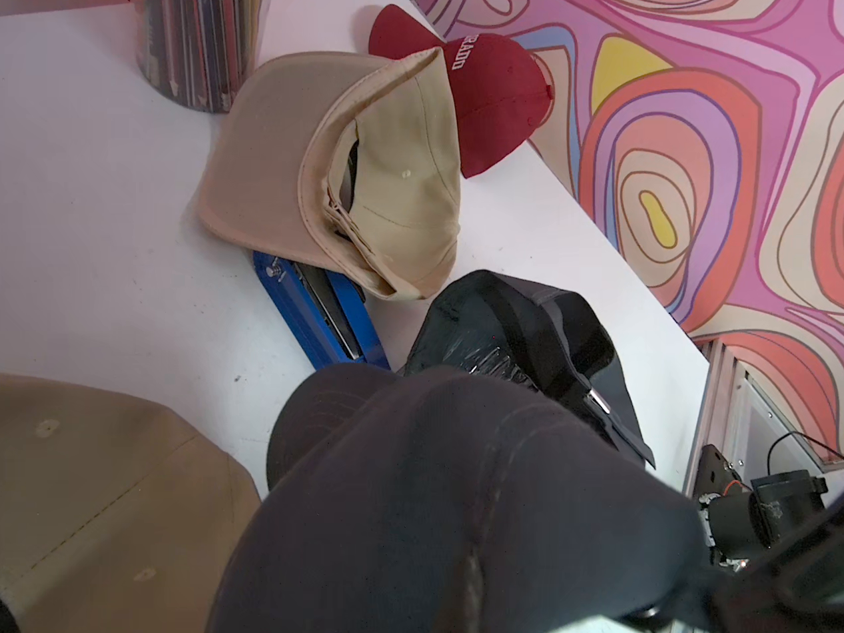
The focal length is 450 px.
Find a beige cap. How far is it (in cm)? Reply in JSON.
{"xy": [320, 102], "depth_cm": 36.6}
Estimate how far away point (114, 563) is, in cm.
22.5
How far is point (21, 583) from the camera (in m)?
0.202
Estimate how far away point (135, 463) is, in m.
0.239
